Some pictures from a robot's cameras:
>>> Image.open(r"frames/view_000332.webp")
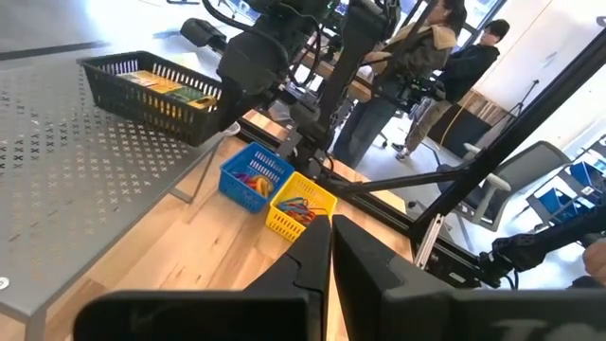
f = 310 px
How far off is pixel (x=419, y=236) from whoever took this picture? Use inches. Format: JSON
{"result_in": 31.3}
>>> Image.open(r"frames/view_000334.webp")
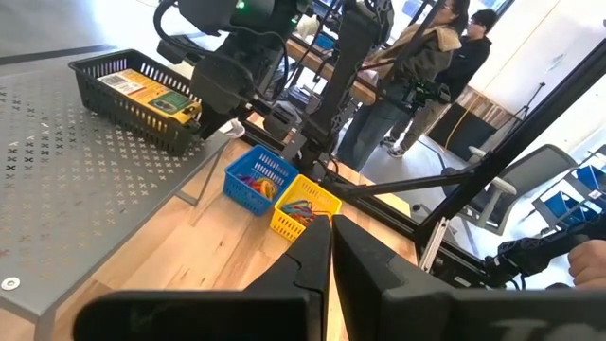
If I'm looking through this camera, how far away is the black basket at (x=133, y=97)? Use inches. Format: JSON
{"result_in": 14.4}
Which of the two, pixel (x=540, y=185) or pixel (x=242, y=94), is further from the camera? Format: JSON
{"result": "pixel (x=540, y=185)"}
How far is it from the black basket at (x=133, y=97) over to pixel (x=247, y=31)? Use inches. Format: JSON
{"result_in": 6.4}
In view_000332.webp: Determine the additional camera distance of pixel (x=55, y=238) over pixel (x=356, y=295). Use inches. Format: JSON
{"result_in": 6.5}
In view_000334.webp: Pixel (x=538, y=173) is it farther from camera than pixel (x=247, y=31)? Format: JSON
{"result": true}
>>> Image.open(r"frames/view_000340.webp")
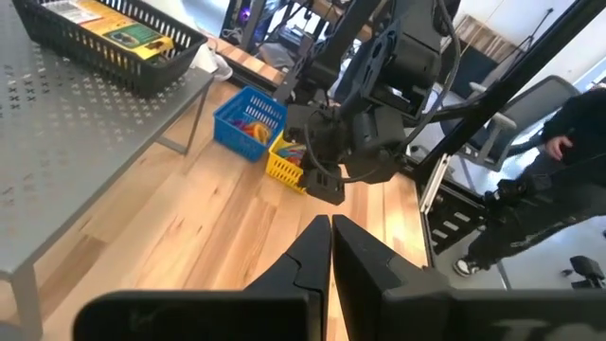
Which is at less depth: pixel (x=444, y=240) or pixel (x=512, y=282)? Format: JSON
{"result": "pixel (x=444, y=240)"}
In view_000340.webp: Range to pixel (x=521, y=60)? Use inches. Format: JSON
{"result_in": 23.2}
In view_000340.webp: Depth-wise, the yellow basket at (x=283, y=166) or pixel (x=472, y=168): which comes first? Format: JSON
{"result": "yellow basket at (x=283, y=166)"}
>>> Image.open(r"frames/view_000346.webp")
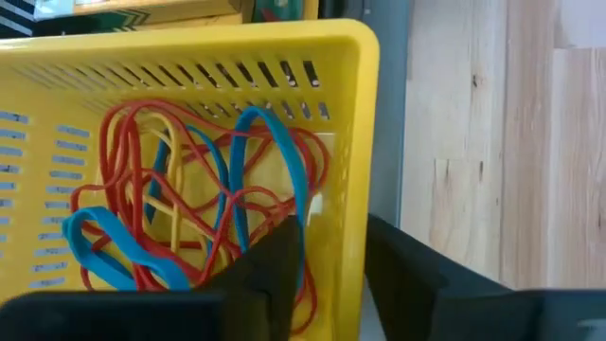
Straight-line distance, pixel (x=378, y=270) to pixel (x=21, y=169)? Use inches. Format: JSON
{"result_in": 6.2}
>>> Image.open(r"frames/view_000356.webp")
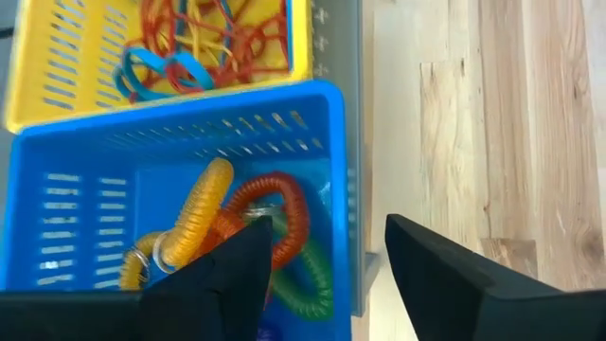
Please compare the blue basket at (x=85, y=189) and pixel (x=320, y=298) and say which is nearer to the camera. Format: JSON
{"result": "pixel (x=320, y=298)"}
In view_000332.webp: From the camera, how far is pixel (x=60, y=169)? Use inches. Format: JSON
{"result_in": 11.2}
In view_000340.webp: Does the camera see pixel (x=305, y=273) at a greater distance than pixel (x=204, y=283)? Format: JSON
{"result": false}
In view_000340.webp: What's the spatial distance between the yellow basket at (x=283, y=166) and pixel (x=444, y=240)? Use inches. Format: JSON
{"result_in": 23.9}
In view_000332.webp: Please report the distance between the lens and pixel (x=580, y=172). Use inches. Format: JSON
{"result_in": 148.8}
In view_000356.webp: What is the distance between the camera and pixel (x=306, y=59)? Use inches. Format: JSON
{"result_in": 4.4}
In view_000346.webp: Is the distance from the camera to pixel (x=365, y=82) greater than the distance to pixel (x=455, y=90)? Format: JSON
{"result": false}
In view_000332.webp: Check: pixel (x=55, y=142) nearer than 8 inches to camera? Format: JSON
{"result": false}
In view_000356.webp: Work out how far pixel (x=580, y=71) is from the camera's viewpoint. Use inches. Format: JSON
{"result_in": 10.0}
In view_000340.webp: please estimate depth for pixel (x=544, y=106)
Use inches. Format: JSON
{"result_in": 82.5}
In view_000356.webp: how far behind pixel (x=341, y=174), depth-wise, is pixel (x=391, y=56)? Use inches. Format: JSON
{"result_in": 8.6}
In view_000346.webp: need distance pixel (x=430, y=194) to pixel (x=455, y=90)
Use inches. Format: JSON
{"result_in": 3.7}
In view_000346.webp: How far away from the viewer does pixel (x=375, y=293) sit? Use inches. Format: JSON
{"result_in": 3.5}
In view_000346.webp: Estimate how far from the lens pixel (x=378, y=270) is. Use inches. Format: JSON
{"result_in": 3.4}
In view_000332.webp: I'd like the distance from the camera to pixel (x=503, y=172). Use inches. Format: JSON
{"result_in": 89.9}
